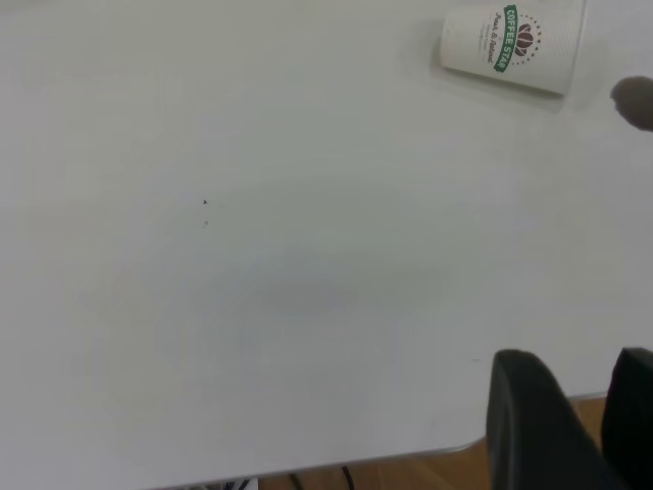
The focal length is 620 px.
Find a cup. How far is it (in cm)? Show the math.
Pixel: (517, 43)
Opposite edges: (446, 18), (577, 48)
Apparent size = sqrt((577 - 446)^2 + (48 - 18)^2) = 134 px
Actual size ≈ 12.0 cm
Distance = focal length * actual size / apparent size = 620 * 12.0 / 134 = 55.5 cm
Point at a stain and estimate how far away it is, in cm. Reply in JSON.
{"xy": [631, 94], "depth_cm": 58.5}
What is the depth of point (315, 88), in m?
0.604
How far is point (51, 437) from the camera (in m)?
0.474
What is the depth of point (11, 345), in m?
0.506
